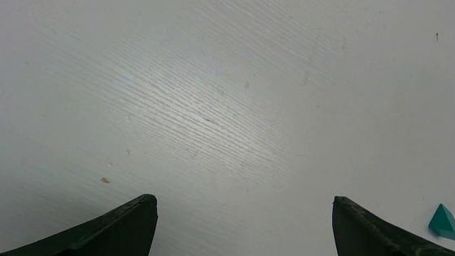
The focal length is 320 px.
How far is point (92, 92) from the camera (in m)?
0.26
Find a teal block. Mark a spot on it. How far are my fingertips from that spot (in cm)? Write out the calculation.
Where the fingertips would meet: at (242, 203), depth ≈ 14.9 cm
Teal block: at (444, 225), depth ≈ 37.9 cm
Forward = object depth − fingertip depth = 37.9 − 14.9 = 23.0 cm
Right of the fingertips ≈ 23.2 cm
Down from the fingertips ≈ 5.3 cm
Straight-line distance = √(forward² + right² + down²) = √(23.0² + 23.2² + 5.3²) = 33.1 cm
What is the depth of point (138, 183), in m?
0.27
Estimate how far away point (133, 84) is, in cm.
27.0
